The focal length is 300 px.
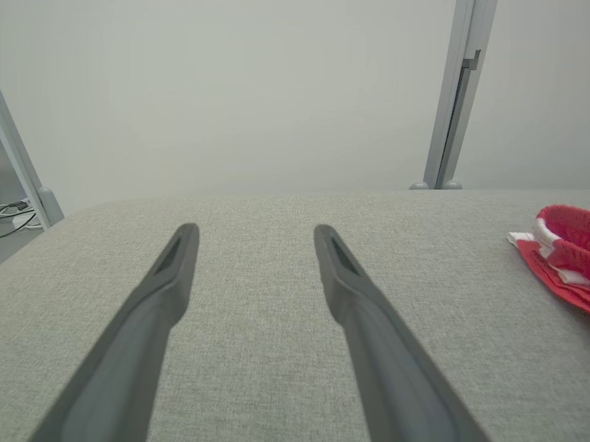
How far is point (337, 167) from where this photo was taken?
2.234 ft

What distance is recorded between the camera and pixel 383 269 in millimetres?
258

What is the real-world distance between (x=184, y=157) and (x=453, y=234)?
585 millimetres

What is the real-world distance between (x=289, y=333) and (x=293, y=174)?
20.51 inches

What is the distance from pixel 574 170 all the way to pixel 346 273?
82.7 cm

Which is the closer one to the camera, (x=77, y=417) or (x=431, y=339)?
(x=77, y=417)

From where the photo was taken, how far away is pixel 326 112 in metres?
0.619

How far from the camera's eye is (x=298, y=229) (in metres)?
0.318

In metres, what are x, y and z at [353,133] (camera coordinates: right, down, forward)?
(0.121, -0.184, 0.641)

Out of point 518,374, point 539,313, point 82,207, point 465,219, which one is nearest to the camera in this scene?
point 518,374

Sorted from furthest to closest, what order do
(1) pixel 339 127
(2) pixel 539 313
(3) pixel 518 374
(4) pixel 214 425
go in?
(1) pixel 339 127 > (2) pixel 539 313 > (3) pixel 518 374 > (4) pixel 214 425

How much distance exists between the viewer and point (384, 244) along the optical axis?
28.8cm

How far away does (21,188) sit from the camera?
1.328 metres

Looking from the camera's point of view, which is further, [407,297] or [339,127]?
[339,127]

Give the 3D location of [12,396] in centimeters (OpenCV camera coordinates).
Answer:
(-18.0, 11.4, 17.1)

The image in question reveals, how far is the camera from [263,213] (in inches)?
13.91

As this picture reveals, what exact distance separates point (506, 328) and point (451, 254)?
0.078 meters

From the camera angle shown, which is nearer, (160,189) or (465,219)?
(465,219)

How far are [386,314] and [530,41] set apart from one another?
0.703 m

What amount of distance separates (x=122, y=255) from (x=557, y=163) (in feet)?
2.710

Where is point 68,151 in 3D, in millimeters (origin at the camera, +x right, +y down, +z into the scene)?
(-565, -173, 689)

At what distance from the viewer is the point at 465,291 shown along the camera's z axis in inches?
9.25

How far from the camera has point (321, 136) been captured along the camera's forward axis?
64.5 cm
